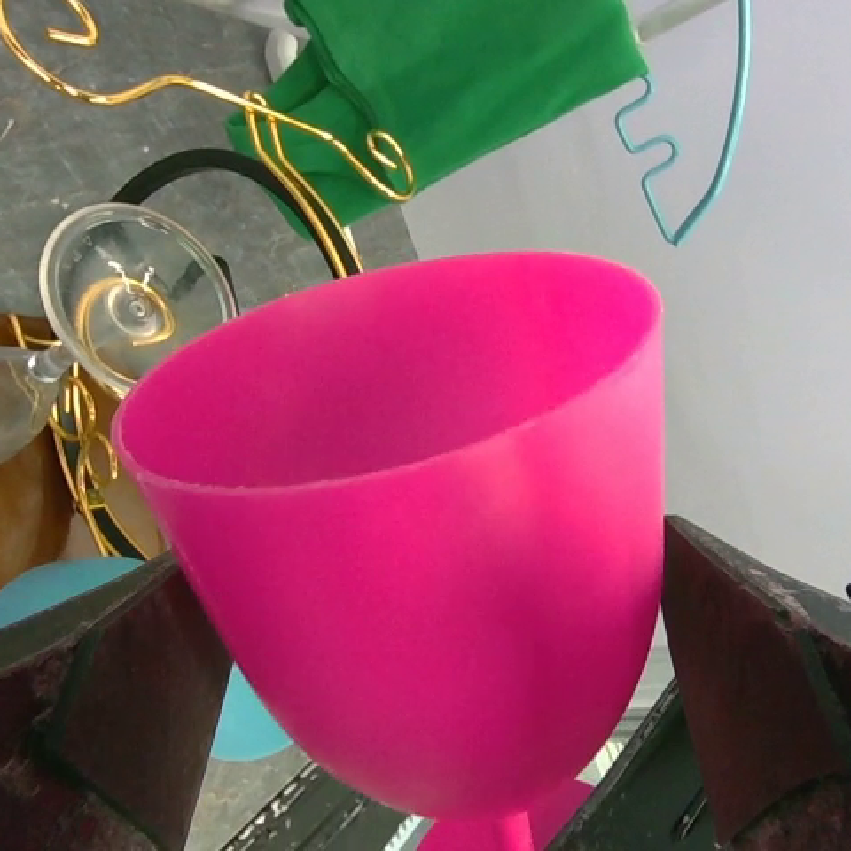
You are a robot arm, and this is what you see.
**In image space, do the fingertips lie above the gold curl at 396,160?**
no

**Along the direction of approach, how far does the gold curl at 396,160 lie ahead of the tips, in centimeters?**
40 centimeters

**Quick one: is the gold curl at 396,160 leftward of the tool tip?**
yes

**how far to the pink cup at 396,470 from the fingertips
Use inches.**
3 inches

